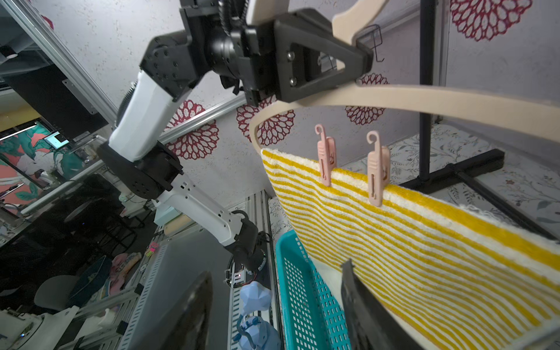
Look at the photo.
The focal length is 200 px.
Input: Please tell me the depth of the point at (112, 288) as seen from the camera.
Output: approximately 109.5 centimetres
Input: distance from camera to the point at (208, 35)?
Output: approximately 22.4 centimetres
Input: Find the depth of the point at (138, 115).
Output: approximately 28.7 centimetres
